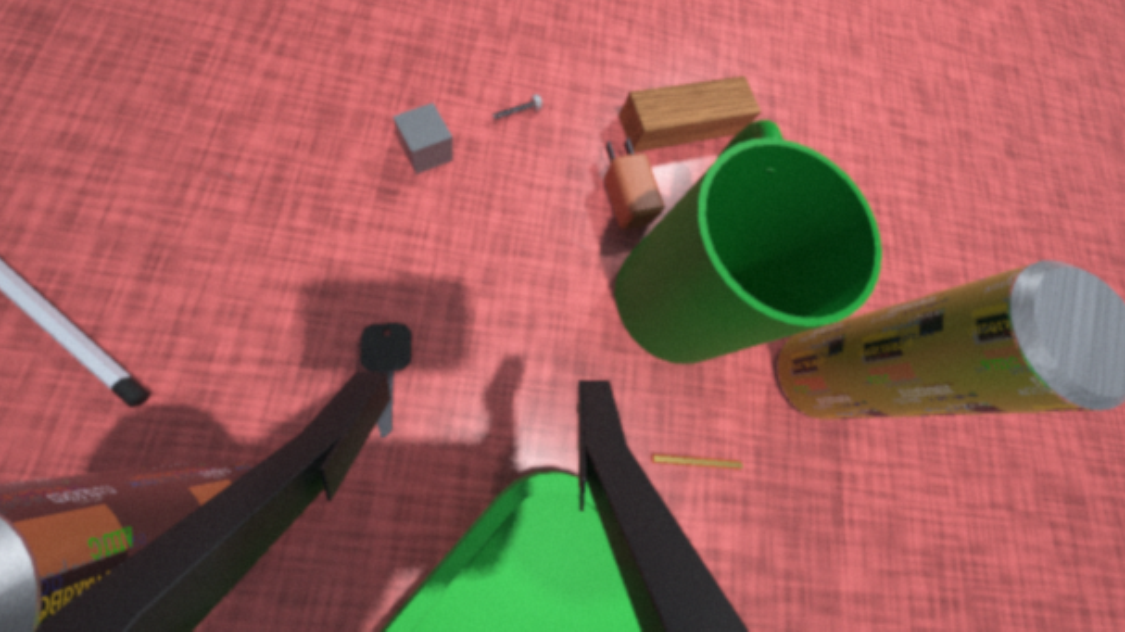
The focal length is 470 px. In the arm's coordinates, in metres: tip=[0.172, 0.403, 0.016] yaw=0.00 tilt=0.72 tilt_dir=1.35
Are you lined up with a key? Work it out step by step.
Key: pixel (386, 358)
Going straight down, the gripper lands at: (475, 407)
Gap right in the picture ≈ -0.047 m
Gap up in the picture ≈ 0.022 m
Picture right, in the arm's axes = (cos(yaw), sin(yaw)) = (cos(0.00), sin(0.00)) = (1.000, 0.000)
Picture up, in the arm's axes = (-sin(yaw), cos(yaw)) = (0.000, 1.000)
Move = gap right · picture right + gap up · picture up = -0.047 · (1.000, 0.000) + 0.022 · (0.000, 1.000) = (-0.047, 0.022) m
Target = tip + move = (0.172, 0.403) + (-0.047, 0.022) = (0.125, 0.425) m
Length of the move = √((-0.047)² + 0.022²) = 0.052 m
Lined up (within 0.02 m)? 0.052 ≥ 0.02, so no
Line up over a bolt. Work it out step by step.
Bolt: pixel (532, 104)
Going straight down, the gripper lands at: (475, 407)
Gap right in the picture ≈ 0.020 m
Gap up in the picture ≈ 0.187 m
Picture right, in the arm's axes = (cos(yaw), sin(yaw)) = (cos(0.00), sin(0.00)) = (1.000, 0.000)
Picture up, in the arm's axes = (-sin(yaw), cos(yaw)) = (0.000, 1.000)
Move = gap right · picture right + gap up · picture up = 0.020 · (1.000, 0.000) + 0.187 · (0.000, 1.000) = (0.020, 0.187) m
Target = tip + move = (0.172, 0.403) + (0.020, 0.187) = (0.192, 0.590) m
Length of the move = √(0.020² + 0.187²) = 0.188 m
Lined up to begin with (within 0.02 m)? 0.188 ≥ 0.02, so no
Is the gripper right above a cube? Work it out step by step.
Cube: pixel (425, 138)
Going straight down, the gripper lands at: (475, 407)
Gap right in the picture ≈ -0.040 m
Gap up in the picture ≈ 0.140 m
Picture right, in the arm's axes = (cos(yaw), sin(yaw)) = (cos(0.00), sin(0.00)) = (1.000, 0.000)
Picture up, in the arm's axes = (-sin(yaw), cos(yaw)) = (0.000, 1.000)
Move = gap right · picture right + gap up · picture up = -0.040 · (1.000, 0.000) + 0.140 · (0.000, 1.000) = (-0.040, 0.140) m
Target = tip + move = (0.172, 0.403) + (-0.040, 0.140) = (0.132, 0.543) m
Length of the move = √((-0.040)² + 0.140²) = 0.146 m
Lined up (within 0.02 m)? 0.146 ≥ 0.02, so no
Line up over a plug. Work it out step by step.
Plug: pixel (632, 188)
Going straight down, the gripper lands at: (475, 407)
Gap right in the picture ≈ 0.078 m
Gap up in the picture ≈ 0.126 m
Picture right, in the arm's axes = (cos(yaw), sin(yaw)) = (cos(0.00), sin(0.00)) = (1.000, 0.000)
Picture up, in the arm's axes = (-sin(yaw), cos(yaw)) = (0.000, 1.000)
Move = gap right · picture right + gap up · picture up = 0.078 · (1.000, 0.000) + 0.126 · (0.000, 1.000) = (0.078, 0.126) m
Target = tip + move = (0.172, 0.403) + (0.078, 0.126) = (0.250, 0.529) m
Length of the move = √(0.078² + 0.126²) = 0.148 m
Lined up to begin with (within 0.02 m)? 0.148 ≥ 0.02, so no
